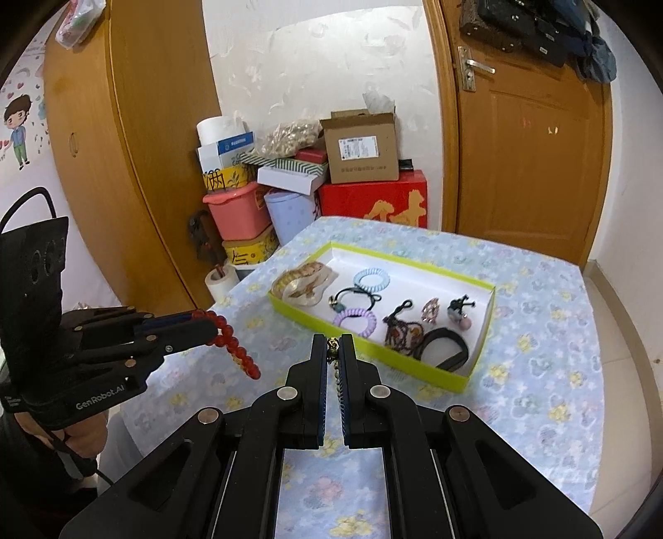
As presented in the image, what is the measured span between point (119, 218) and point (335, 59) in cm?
101.1

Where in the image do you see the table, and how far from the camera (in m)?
[539,352], 0.224 m

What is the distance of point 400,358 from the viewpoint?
242mm

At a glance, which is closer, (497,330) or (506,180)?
(497,330)

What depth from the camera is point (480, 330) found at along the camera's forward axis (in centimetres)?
27.5

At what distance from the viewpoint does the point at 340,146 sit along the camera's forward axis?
79.9cm

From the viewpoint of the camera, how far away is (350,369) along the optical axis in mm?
92

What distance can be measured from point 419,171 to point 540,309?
0.788 m

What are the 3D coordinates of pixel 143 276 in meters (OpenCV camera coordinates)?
(-0.787, -0.007, 0.869)

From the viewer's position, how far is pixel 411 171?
0.908m

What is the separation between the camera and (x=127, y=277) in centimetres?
91.8

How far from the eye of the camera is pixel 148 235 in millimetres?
712

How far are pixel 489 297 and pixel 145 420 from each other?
0.488m

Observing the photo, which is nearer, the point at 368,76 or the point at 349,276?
the point at 349,276

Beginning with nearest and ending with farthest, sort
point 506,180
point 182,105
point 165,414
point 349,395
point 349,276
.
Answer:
point 349,395, point 165,414, point 349,276, point 182,105, point 506,180

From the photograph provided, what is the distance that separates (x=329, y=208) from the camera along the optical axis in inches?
36.83

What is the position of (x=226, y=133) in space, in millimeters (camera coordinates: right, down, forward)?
(-405, -565, 825)

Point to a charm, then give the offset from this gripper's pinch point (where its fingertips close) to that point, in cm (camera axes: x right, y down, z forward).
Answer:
(352, 297), offset (3.1, -0.9, 23.6)

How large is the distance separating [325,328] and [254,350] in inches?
3.92

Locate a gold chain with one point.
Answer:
(337,373)
